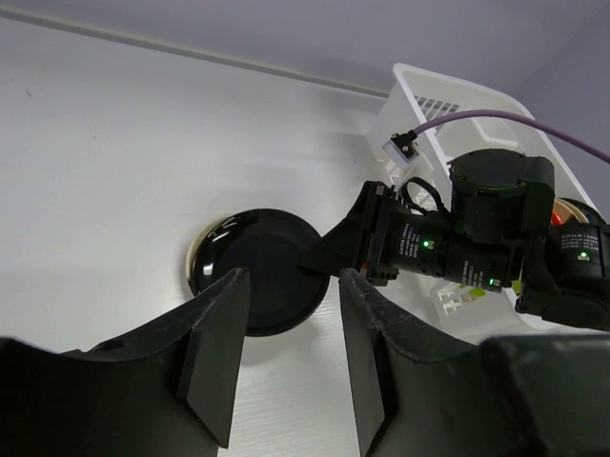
Tell me how far into the scene point column 521, row 182 sits, measured from the camera. Tell me briefly.
Answer: Close to 253 mm.
Work out how far point column 437, row 164 is from the camera's viewpoint. Tell me briefly.
Answer: Roughly 484 mm from the viewpoint.
Point column 544, row 216 is how far from the camera? Answer in a sentence.
Answer: I'd estimate 259 mm.
